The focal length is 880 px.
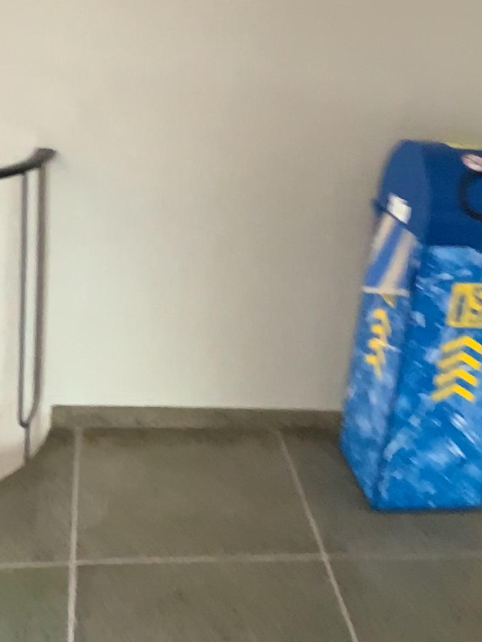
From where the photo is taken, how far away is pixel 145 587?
2.24 metres

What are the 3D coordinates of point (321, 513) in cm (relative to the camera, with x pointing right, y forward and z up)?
(24, 261, -57)

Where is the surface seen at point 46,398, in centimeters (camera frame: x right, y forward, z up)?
(-63, 286, -25)

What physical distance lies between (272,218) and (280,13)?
0.62m

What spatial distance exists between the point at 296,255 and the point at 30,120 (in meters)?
0.91

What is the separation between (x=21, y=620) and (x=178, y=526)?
1.75ft

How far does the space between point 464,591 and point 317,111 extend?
143 cm

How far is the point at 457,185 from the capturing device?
2.33 metres

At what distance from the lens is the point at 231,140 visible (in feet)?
8.65

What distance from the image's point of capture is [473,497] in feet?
8.72

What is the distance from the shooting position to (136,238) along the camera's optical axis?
272 cm

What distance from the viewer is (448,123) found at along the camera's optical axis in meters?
2.72

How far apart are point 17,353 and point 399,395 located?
1.20m

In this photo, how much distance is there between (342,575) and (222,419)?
79cm

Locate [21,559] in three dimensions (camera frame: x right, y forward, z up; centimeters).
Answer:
(-56, 228, -61)

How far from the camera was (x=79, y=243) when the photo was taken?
270 cm

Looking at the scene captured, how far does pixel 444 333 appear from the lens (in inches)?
96.4

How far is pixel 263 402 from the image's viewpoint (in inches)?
118
